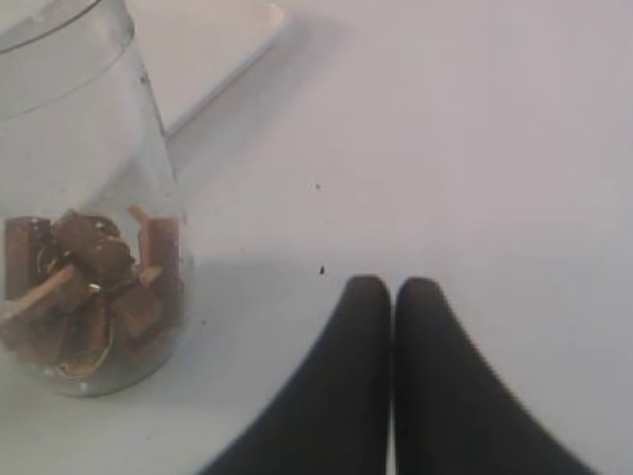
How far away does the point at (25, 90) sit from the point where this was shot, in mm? 222 mm
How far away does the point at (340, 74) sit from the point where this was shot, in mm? 474 mm
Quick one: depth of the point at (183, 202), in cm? 40.0 cm
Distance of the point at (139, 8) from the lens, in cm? 57.2 cm
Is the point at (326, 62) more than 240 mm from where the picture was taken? yes
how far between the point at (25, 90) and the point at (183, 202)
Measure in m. 0.180 m
